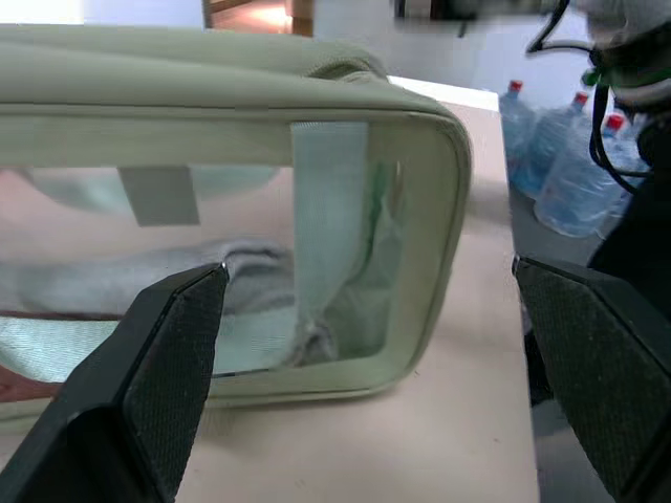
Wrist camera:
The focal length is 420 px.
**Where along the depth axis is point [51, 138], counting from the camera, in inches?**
Its depth is about 4.5 in.

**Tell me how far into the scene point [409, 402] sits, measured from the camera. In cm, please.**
Looks like 20.7 cm.

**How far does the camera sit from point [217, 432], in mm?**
Maybe 187 mm.

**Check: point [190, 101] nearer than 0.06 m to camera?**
No

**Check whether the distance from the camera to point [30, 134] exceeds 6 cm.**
Yes

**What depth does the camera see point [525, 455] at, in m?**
Roughly 0.192 m from the viewpoint.

